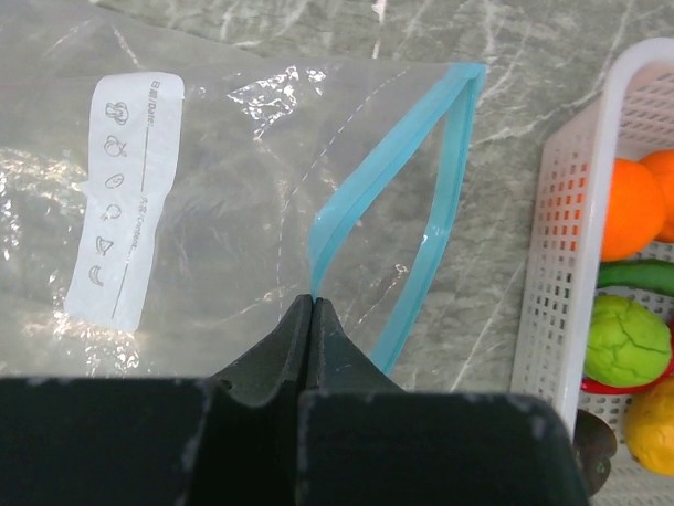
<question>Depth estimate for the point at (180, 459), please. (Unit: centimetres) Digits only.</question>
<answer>3.2</answer>
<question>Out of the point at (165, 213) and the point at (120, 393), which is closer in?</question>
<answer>point at (120, 393)</answer>
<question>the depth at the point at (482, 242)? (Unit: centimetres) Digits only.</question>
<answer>35.3</answer>
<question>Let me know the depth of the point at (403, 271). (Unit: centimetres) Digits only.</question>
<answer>34.0</answer>
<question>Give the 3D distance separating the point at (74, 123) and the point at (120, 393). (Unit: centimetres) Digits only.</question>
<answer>30.8</answer>
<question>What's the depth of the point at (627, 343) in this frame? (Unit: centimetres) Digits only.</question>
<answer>30.9</answer>
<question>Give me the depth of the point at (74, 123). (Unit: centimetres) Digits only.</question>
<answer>28.1</answer>
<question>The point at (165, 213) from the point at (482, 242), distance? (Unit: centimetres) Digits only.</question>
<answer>24.4</answer>
